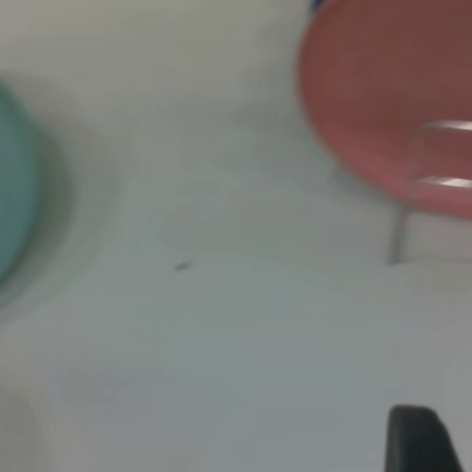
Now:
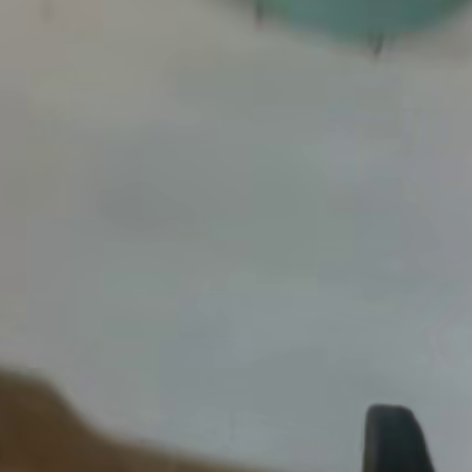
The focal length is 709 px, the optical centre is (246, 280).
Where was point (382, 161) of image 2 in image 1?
out of view
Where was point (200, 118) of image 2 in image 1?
[339, 369]
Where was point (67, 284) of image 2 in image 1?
out of view
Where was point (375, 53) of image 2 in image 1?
out of view
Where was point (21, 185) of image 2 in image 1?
[161, 459]
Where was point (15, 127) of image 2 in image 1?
[153, 394]
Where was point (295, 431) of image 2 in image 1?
out of view
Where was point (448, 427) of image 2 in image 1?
out of view
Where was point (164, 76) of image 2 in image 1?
[296, 324]
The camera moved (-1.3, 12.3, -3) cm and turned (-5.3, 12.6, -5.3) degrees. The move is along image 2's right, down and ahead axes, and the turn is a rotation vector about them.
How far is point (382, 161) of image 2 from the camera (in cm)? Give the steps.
In image 1: out of view, so can't triangulate
Depth by eye ≈ 46.5 cm
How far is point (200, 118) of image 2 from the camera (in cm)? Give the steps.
In image 1: (339, 369)
Lens distortion: small
With the camera's turn undone = (339, 369) rotated by (5.3, -12.6, 5.3) degrees = (177, 304)
Shift in y = 304 - 118 = 186 px
Pixels from centre = 304 - 280 = 24 px
Depth = (focal length × move down - pixels from centre × move ahead) / shift = (709 × 12.3 - 24 × (-3)) / 186 = (8720.7 - (-72)) / 186 = 8792.7 / 186 = 47.3 cm
